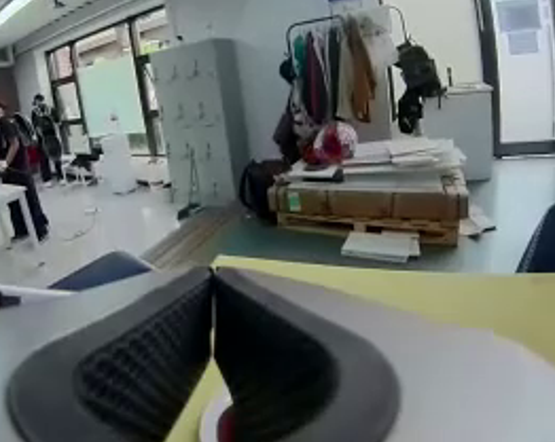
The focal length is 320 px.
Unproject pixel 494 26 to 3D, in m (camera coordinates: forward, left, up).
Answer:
(2.414, -2.125, 1.622)

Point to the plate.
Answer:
(212,434)

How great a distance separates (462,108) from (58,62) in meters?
6.050

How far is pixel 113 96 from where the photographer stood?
4.321 m

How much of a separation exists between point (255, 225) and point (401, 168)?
1.146 meters

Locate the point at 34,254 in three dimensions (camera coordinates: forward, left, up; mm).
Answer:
(2763, 2376, -489)

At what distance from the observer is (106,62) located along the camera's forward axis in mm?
4066

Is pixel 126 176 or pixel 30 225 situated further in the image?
pixel 126 176

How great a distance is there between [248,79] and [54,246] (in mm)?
2758

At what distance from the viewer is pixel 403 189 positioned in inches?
77.91

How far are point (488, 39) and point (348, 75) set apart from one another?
1511 mm

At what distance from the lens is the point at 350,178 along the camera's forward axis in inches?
83.83

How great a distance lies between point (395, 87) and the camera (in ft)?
9.619

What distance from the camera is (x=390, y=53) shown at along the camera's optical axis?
2357 mm

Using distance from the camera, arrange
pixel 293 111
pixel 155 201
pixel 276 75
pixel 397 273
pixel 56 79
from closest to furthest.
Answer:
pixel 397 273
pixel 293 111
pixel 276 75
pixel 155 201
pixel 56 79

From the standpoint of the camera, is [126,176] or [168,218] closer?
[168,218]

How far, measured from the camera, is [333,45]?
2.353 m

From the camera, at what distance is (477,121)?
2.462m
